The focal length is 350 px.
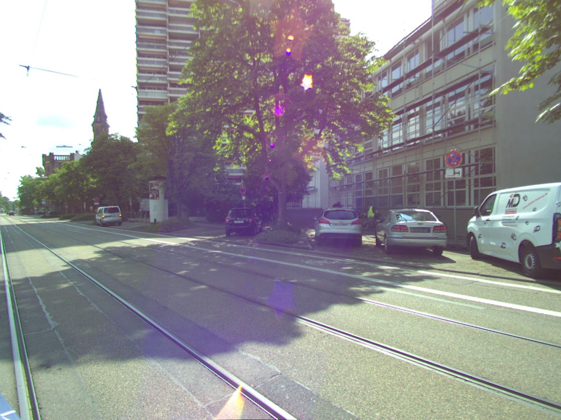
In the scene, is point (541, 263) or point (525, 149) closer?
point (541, 263)

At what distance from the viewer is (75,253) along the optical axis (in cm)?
1119

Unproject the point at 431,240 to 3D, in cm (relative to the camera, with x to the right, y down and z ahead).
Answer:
(433, 87, 1041)

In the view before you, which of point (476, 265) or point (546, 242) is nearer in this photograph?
point (546, 242)

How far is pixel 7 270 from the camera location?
26.5 feet

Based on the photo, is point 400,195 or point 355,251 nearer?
point 355,251

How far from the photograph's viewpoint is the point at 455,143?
1912 centimetres

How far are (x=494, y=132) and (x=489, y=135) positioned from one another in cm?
31

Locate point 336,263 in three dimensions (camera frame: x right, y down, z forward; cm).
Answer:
(147, 138, 941)

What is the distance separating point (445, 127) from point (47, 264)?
20.1m

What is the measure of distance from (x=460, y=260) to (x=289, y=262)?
4.85m

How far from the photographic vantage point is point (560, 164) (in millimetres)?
17169

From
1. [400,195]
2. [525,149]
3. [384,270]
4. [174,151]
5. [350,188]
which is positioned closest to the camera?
[384,270]

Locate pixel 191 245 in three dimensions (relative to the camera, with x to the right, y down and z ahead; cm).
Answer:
(-370, 143, 1433)

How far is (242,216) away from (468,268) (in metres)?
11.5

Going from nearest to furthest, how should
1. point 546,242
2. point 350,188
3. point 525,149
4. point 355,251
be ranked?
point 546,242 < point 355,251 < point 525,149 < point 350,188

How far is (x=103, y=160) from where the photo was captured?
129ft

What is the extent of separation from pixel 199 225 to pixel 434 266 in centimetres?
2378

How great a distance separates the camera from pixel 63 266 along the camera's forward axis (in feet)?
28.7

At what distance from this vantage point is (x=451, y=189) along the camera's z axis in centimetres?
1831

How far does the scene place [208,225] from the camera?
29810mm

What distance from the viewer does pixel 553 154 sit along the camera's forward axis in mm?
17049

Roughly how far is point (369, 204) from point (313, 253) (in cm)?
1396
